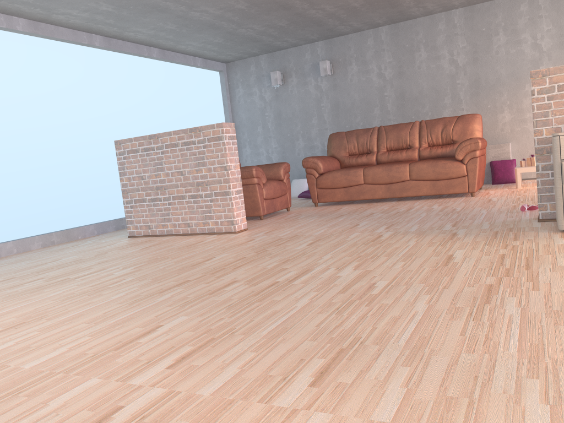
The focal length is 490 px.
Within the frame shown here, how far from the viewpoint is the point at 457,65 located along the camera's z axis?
6943 mm

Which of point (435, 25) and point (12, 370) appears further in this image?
point (435, 25)

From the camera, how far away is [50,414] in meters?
1.38

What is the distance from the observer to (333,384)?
136 cm

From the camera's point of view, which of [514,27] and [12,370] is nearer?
[12,370]

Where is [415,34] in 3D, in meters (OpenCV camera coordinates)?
(1.95, -2.59, 7.14)

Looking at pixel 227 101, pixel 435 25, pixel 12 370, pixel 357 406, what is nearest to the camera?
pixel 357 406

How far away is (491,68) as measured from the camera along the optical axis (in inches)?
266

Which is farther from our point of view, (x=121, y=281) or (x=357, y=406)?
(x=121, y=281)

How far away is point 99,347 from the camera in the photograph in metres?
1.88

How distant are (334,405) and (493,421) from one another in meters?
0.37

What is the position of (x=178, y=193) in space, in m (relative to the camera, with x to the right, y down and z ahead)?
(-1.04, -0.18, 4.93)

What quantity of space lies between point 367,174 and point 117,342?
4.49 metres

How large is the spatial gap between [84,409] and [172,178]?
371 centimetres

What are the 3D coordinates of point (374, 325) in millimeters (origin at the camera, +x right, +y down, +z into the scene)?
(339, 417, 1782)

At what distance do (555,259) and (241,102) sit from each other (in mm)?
6898

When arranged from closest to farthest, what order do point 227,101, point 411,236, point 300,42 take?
point 411,236 → point 300,42 → point 227,101

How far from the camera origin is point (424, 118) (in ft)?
23.8

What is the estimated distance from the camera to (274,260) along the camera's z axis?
126 inches

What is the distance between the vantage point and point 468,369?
1.36m

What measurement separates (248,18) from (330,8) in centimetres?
104

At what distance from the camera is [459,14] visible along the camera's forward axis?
684 centimetres

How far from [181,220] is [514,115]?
4.77 meters
